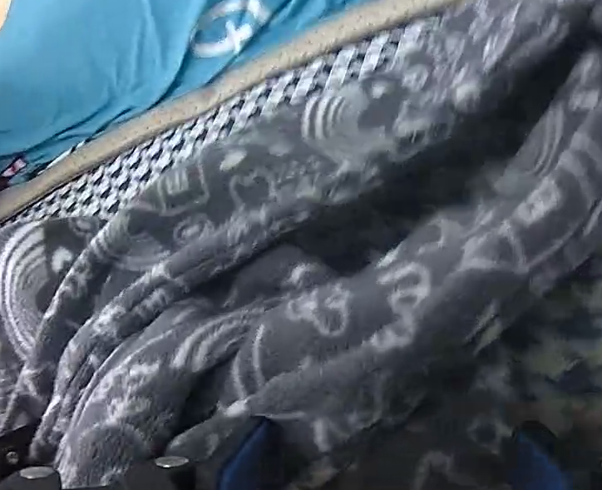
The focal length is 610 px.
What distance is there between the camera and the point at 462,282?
13.0cm

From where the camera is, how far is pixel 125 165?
496 millimetres

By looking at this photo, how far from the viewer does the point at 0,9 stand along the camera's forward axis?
0.534 m

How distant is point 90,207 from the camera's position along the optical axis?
48.3 centimetres

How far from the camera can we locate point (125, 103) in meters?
0.526

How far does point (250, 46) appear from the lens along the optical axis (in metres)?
0.452

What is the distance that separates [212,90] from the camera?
469mm

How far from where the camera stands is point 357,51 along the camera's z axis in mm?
386
